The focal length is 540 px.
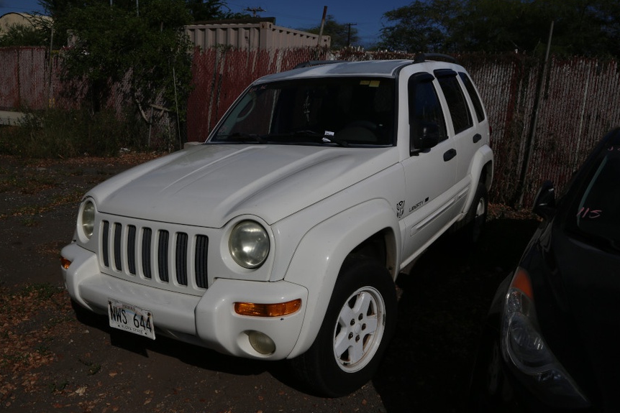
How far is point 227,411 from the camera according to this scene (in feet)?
10.2

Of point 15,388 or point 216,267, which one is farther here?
point 15,388

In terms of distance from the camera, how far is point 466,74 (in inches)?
222

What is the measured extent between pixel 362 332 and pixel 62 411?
5.85 ft

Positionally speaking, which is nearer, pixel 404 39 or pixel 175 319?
pixel 175 319

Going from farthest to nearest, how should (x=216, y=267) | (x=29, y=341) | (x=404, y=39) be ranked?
(x=404, y=39)
(x=29, y=341)
(x=216, y=267)

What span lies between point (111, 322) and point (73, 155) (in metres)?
9.01

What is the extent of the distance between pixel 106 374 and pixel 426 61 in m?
3.64

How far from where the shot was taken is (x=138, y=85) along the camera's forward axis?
1213cm

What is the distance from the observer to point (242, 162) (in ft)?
11.7

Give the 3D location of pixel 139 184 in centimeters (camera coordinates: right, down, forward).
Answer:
(-108, -14, 344)

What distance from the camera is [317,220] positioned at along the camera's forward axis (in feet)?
9.47

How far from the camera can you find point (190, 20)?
41.0 ft

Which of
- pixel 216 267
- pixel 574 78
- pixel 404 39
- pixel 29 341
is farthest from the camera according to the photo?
pixel 404 39

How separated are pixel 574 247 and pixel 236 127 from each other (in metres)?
2.80

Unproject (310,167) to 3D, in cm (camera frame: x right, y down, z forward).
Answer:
(0, -24, 333)

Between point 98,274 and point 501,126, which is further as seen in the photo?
point 501,126

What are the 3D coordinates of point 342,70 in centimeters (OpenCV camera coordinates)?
(26, -111, 440)

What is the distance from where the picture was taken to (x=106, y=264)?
3267mm

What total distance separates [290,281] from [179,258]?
663 millimetres

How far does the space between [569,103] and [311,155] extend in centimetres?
511

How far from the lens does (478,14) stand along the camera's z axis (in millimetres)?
32839

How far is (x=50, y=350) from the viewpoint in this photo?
3.77 m
